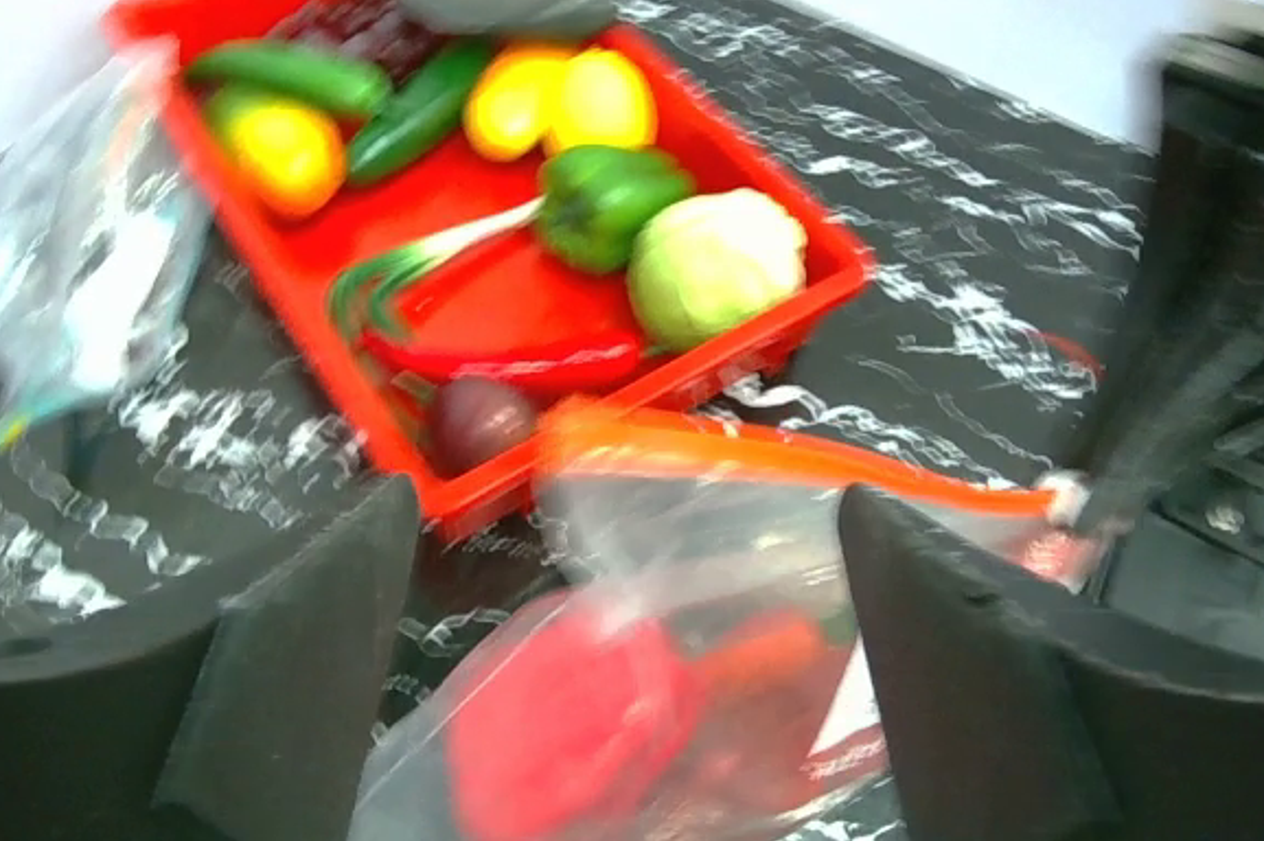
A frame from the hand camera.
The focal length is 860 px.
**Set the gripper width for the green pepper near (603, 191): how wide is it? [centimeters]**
8.8 centimeters

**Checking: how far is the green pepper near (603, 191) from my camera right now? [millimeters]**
504 millimeters

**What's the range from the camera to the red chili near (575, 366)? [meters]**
0.479 meters

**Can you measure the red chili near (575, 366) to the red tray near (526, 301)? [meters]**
0.086 meters

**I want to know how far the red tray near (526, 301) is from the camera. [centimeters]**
54.4 centimeters

